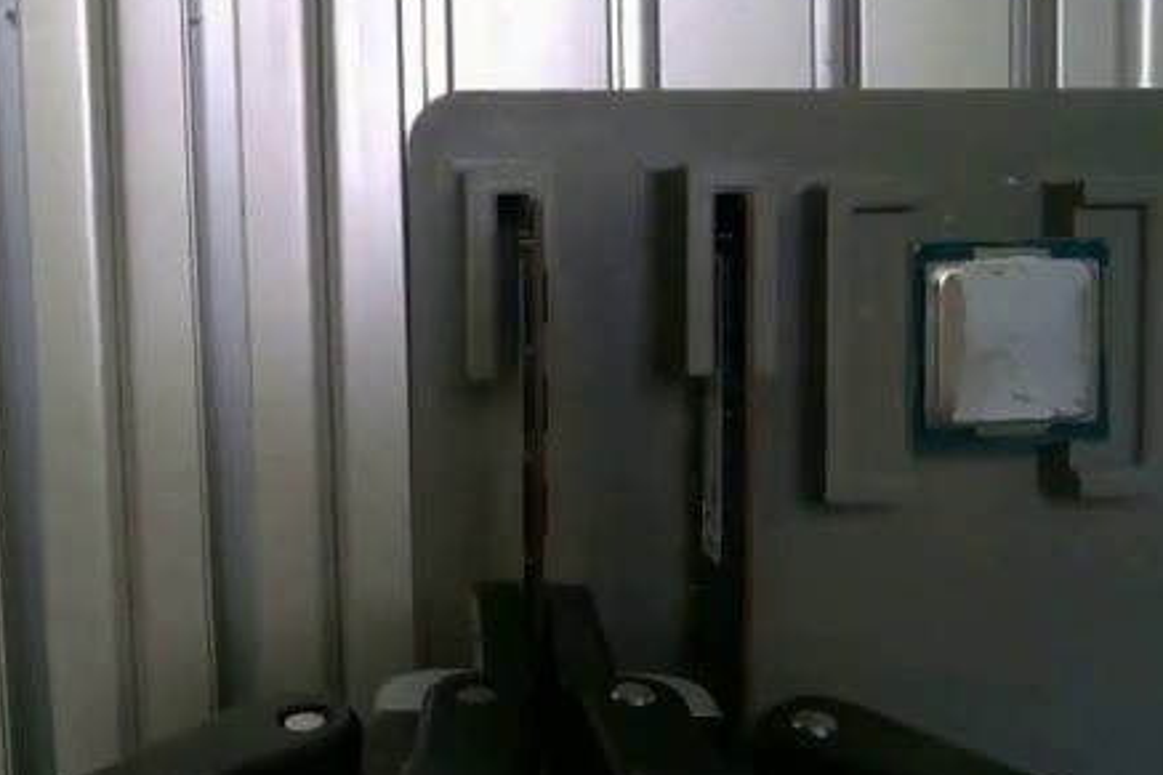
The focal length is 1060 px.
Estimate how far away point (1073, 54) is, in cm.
20.1
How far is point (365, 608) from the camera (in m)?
0.20
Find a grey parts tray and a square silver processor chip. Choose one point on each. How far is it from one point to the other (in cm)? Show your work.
Grey parts tray: pixel (1044, 600), depth: about 19.8 cm
Square silver processor chip: pixel (1015, 312), depth: about 18.2 cm
Gap across the image: about 5.7 cm
Depth gap = 19.8 - 18.2 = 1.6 cm
Distance = sqrt(gap across the image^2 + depth gap^2) = sqrt(5.7^2 + 1.6^2) = 5.9 cm
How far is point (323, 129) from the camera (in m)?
0.20
